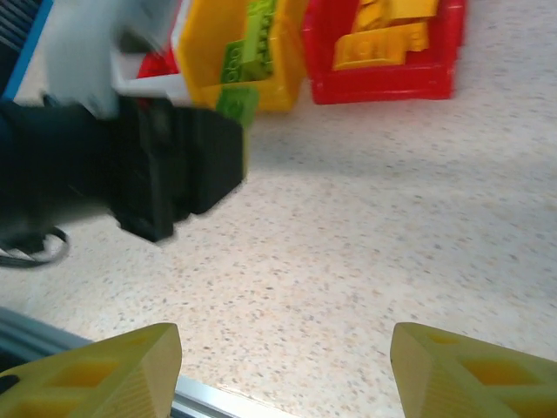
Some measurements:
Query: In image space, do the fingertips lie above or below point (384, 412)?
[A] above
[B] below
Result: A
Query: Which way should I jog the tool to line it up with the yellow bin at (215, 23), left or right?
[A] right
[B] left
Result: B
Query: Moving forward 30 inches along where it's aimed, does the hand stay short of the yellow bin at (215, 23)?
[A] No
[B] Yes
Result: A
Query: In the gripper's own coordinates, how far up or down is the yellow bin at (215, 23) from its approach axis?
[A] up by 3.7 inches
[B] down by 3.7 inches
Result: A
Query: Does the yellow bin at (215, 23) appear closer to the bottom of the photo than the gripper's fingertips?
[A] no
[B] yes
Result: A
